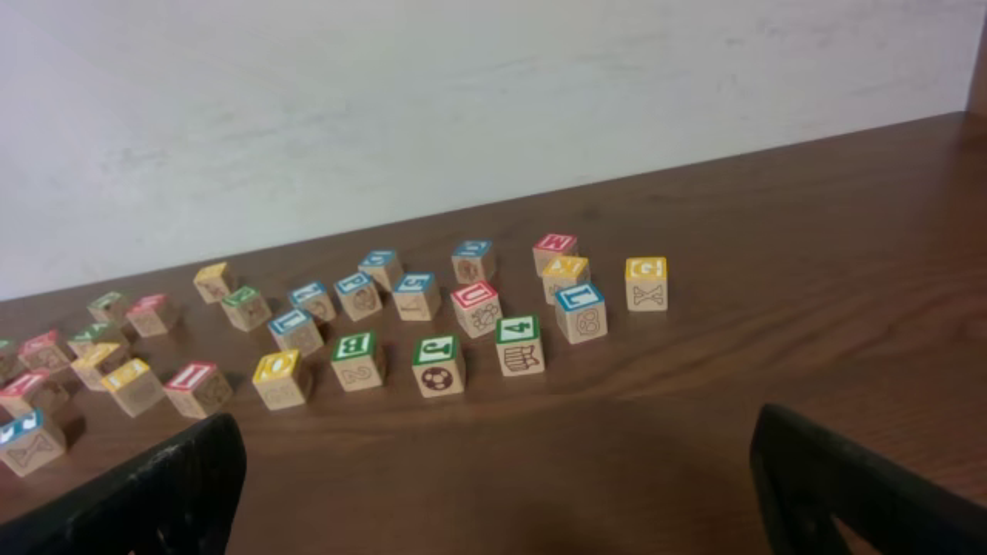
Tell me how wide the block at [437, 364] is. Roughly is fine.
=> around 33 mm
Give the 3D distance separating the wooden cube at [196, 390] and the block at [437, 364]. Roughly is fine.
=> around 184 mm
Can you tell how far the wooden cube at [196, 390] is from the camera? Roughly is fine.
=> around 366 mm
